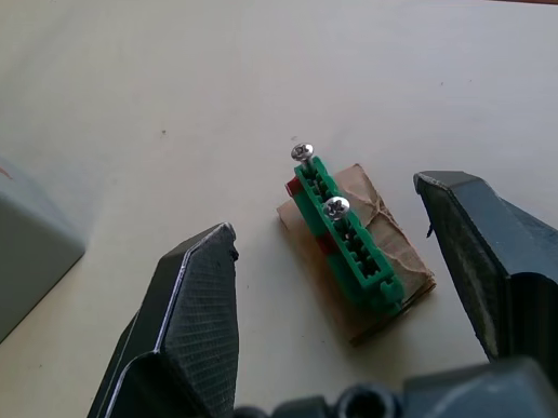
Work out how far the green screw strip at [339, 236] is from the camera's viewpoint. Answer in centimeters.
It's about 10.9 centimeters away.

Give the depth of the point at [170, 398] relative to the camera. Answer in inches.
It's roughly 2.7 inches from the lens.

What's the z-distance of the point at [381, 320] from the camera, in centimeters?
About 11.4 centimeters from the camera.

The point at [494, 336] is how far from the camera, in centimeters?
Depth: 6.9 centimeters.

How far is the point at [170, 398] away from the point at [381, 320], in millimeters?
Roughly 64 millimeters in a straight line.

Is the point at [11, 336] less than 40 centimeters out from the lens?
Yes

